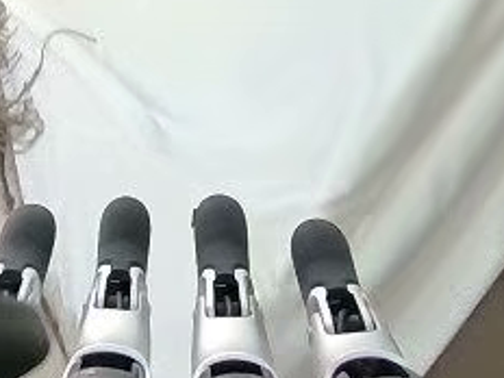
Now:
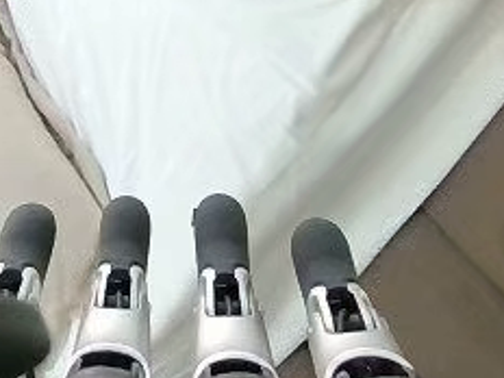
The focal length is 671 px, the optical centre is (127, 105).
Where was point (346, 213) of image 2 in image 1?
out of view
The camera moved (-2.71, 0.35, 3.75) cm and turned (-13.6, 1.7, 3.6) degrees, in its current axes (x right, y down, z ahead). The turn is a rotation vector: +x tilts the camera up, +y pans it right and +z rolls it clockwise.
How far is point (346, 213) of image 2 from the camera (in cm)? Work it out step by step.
Same point in image 1: out of view, so can't triangulate
Depth by eye ≈ 50.4 cm
